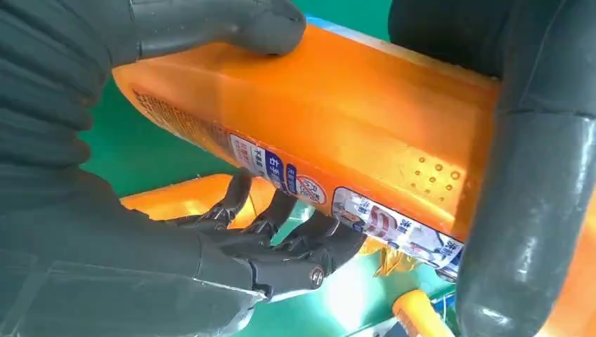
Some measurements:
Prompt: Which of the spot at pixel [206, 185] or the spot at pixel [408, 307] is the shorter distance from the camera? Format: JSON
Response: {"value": "spot at pixel [206, 185]"}

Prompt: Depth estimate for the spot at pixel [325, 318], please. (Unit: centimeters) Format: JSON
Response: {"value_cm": 63.1}

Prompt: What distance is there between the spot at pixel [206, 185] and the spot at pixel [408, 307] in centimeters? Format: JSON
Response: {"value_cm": 63.1}

